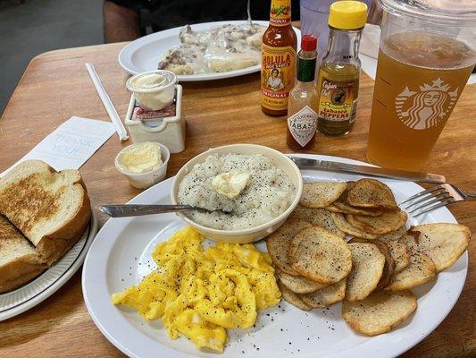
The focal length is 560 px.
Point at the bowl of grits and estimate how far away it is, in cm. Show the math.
Location: (238, 191)
Edge pixels: (171, 197), (302, 186)
Size in the image = √((302 - 171)² + (197 - 186)²) = 131 px
Physical size ≈ 12.8 cm
Depth = focal length × physical size / size in the image = 560 × 12.8 / 131 = 54.7 cm
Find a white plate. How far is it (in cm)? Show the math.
Location: (169, 39)
Edge pixels: (119, 55), (299, 45)
Size in the image = √((299 - 119)² + (55 - 45)²) = 180 px
Physical size ≈ 28.2 cm
Depth = focal length × physical size / size in the image = 560 × 28.2 / 180 = 87.7 cm
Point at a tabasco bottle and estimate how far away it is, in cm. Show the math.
Location: (304, 99)
Edge pixels: (299, 149), (309, 35)
Size in the image = √((309 - 299)² + (149 - 35)²) = 114 px
Physical size ≈ 12.8 cm
Depth = focal length × physical size / size in the image = 560 × 12.8 / 114 = 62.9 cm
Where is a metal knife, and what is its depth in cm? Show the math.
Location: (366, 171)
Edge pixels: (289, 157), (445, 180)
Size in the image = √((445 - 289)² + (180 - 157)²) = 158 px
Physical size ≈ 16.9 cm
Depth = focal length × physical size / size in the image = 560 × 16.9 / 158 = 59.9 cm
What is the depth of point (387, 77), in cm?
56.4
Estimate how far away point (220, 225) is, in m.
0.53
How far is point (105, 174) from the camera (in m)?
0.65
